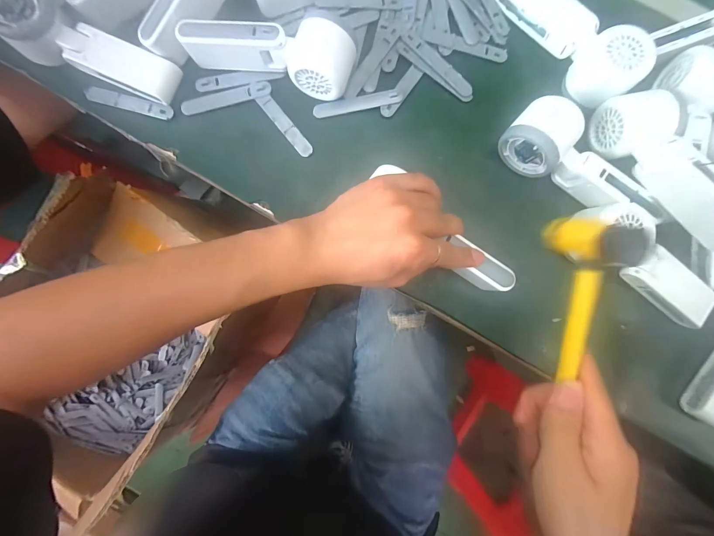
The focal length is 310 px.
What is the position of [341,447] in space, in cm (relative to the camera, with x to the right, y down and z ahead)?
(-2.0, 23.8, 41.7)

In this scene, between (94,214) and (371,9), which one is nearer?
(371,9)

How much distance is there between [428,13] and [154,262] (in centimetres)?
36.4

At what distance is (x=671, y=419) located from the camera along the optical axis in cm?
33.0

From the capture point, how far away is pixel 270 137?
331 mm

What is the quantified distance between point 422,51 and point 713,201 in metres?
0.29

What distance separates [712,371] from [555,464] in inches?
9.87

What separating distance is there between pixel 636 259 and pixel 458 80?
248mm

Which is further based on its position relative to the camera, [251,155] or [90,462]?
[90,462]

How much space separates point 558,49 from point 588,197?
15.5cm

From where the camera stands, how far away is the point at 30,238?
421mm

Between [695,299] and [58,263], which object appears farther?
[58,263]

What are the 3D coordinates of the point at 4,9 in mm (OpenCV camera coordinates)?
(-317, -232, 283)

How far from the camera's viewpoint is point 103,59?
1.014 feet

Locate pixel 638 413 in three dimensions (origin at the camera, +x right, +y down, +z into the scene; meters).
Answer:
(0.290, 0.150, 0.324)

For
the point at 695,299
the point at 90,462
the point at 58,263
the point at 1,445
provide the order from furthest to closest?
the point at 90,462
the point at 58,263
the point at 695,299
the point at 1,445

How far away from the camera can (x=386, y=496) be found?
0.41 m

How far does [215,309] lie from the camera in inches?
9.55

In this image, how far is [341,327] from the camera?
49.5cm

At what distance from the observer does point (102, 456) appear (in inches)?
24.29

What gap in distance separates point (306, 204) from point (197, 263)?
131 mm

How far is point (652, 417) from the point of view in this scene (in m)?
0.33

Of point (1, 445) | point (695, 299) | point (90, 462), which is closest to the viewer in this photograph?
point (1, 445)
